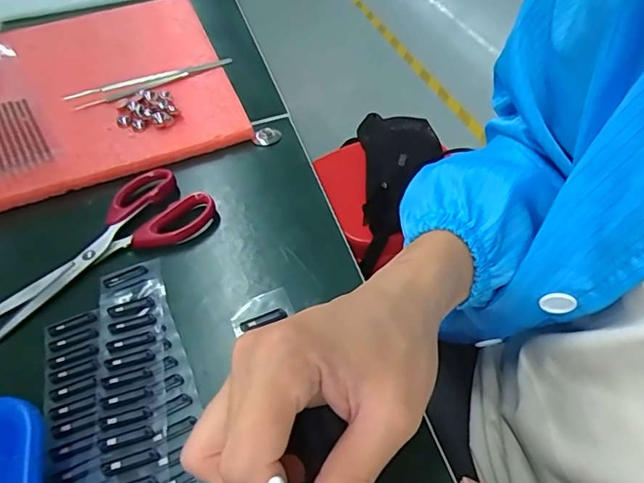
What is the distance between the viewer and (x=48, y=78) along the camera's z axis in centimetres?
52.7

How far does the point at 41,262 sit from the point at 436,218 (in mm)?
267

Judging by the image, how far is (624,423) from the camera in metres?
0.243

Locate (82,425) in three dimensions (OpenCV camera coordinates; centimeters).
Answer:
(-12.4, 9.6, 27.3)

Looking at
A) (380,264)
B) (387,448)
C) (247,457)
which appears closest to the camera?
(247,457)

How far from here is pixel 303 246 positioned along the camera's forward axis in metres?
0.343

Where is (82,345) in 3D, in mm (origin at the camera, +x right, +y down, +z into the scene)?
(-140, 61, 309)

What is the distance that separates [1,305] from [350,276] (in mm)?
224

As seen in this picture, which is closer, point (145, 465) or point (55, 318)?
point (145, 465)

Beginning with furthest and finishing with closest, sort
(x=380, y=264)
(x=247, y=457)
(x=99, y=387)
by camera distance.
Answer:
1. (x=380, y=264)
2. (x=99, y=387)
3. (x=247, y=457)

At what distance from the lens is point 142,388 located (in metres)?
0.282

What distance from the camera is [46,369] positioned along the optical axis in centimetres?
30.1

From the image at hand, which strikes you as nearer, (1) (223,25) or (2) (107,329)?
(2) (107,329)

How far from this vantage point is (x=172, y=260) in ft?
1.156

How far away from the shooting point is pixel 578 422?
275 millimetres

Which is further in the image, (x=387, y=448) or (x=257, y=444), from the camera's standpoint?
(x=387, y=448)

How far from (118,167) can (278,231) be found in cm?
15.3

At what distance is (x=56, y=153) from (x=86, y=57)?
151 millimetres

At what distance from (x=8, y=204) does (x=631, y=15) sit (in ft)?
1.391

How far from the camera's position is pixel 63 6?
71.1 centimetres

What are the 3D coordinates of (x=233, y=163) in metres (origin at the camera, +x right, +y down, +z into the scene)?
(-0.072, -0.065, 0.425)

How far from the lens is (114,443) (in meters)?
0.261

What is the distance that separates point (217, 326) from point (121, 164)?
7.24 inches
